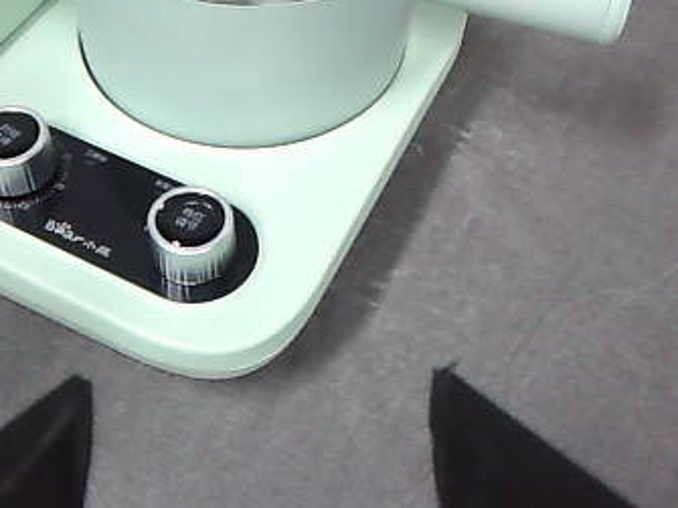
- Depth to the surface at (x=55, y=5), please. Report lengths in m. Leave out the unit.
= 0.424
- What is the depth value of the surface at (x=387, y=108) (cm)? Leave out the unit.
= 40.7
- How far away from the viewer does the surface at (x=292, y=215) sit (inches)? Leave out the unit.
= 14.5
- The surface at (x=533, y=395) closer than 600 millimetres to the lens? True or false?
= True
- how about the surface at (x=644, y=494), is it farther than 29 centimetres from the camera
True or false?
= True
